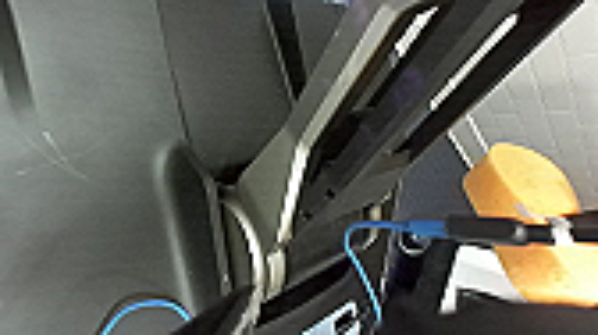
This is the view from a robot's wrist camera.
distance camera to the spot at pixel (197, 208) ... 12in
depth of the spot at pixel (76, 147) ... 11in
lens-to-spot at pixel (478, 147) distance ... 53in
